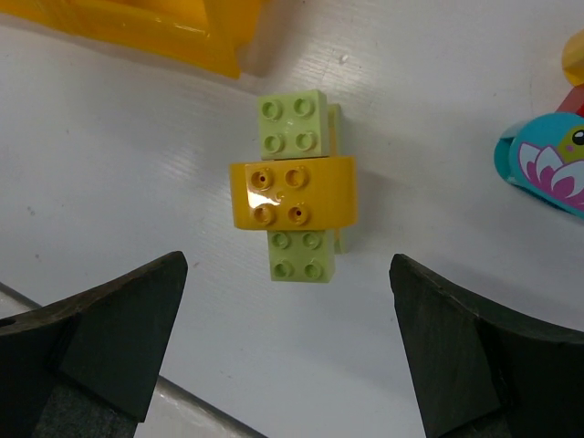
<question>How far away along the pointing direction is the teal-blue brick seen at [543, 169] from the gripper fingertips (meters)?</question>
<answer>0.045 meters forward.</answer>
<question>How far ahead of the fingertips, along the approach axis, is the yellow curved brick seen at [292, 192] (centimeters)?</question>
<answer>The yellow curved brick seen at [292, 192]: 3.2 centimeters.</answer>
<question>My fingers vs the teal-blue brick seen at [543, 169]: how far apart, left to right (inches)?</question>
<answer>For the teal-blue brick seen at [543, 169]: 4.8 inches to the right.</answer>
